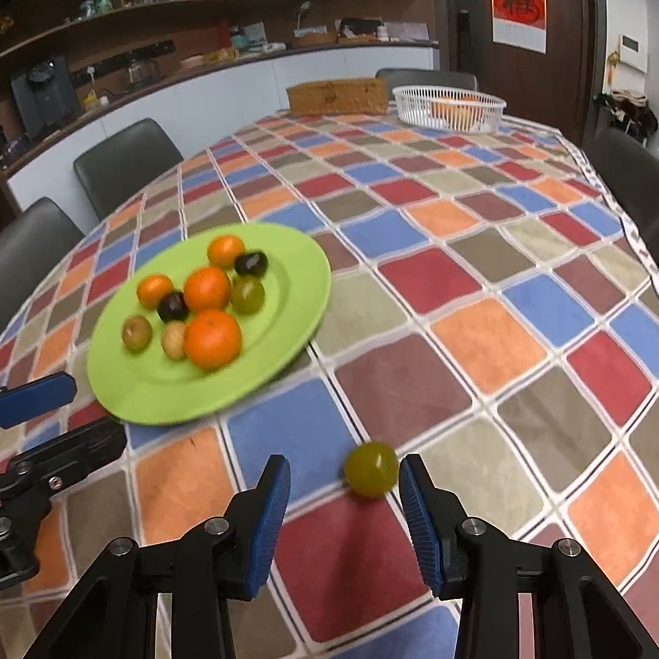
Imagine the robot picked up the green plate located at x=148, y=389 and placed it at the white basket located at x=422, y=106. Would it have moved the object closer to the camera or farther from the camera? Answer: farther
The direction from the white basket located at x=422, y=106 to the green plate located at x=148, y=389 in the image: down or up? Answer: down
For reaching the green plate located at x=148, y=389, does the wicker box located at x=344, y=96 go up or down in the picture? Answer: down
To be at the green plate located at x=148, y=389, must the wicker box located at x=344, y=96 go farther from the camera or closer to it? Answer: closer
